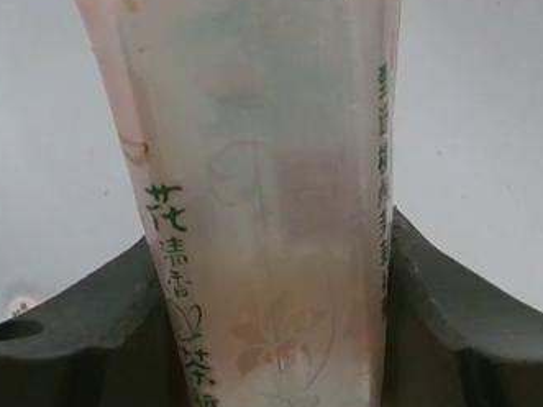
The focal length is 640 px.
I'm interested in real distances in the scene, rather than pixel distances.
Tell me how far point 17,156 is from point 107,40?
15.88 inches

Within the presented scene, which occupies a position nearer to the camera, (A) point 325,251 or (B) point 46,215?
(A) point 325,251

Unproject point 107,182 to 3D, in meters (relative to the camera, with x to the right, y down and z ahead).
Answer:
(-0.106, -0.014, 0.418)

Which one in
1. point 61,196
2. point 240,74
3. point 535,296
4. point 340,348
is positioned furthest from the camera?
point 61,196

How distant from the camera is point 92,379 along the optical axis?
0.065m

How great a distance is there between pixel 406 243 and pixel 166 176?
46mm

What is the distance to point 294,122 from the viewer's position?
0.264ft

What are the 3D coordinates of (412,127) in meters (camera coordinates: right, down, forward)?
(0.075, -0.041, 0.336)

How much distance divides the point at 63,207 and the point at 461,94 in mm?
268

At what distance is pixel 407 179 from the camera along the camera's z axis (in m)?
0.338

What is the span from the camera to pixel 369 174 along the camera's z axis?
0.088 meters

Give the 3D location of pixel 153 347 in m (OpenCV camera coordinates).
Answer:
(-0.016, 0.019, 0.090)

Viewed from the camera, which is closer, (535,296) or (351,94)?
(351,94)

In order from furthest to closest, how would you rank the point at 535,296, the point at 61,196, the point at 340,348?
the point at 61,196 → the point at 535,296 → the point at 340,348

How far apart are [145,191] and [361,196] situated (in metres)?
0.030

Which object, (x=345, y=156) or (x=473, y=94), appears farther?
(x=473, y=94)

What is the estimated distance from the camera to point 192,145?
0.269 ft

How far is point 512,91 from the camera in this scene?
314 millimetres

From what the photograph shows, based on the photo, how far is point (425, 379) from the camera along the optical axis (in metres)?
0.081

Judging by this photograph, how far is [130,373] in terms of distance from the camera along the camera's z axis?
3.11 inches

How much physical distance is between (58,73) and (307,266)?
15.04 inches

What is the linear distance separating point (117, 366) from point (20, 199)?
0.407m

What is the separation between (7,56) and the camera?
17.65 inches
